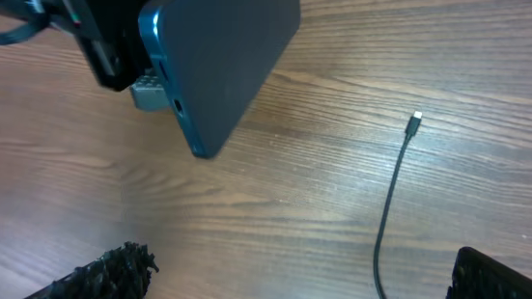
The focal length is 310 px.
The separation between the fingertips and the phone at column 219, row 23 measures 4.9 inches.
